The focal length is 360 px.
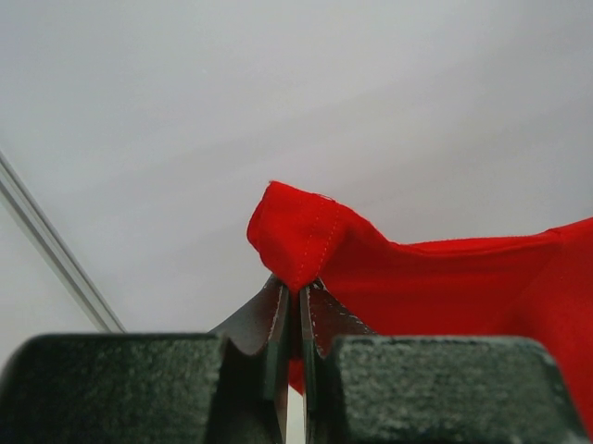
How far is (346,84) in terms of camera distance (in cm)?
60.7

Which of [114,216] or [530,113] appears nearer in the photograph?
[114,216]

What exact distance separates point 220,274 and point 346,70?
438mm

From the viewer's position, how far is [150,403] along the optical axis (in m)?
0.031

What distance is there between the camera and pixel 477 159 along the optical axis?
2.413ft

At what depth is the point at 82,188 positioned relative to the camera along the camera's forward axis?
0.587 meters

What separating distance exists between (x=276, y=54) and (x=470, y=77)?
35.7 cm

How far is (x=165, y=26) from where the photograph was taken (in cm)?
51.5

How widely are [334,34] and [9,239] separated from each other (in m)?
0.630

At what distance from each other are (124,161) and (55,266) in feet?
0.787

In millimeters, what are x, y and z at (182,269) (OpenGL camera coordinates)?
(-222, -80, -693)

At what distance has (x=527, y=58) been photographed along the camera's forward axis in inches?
26.15

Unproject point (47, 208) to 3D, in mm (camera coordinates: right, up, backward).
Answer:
(-411, 32, -590)

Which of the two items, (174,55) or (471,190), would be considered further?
(471,190)

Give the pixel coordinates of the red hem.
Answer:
(301, 236)

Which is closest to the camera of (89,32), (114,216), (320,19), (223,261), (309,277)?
(309,277)

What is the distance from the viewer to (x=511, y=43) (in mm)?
645

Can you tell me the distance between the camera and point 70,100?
0.529 metres
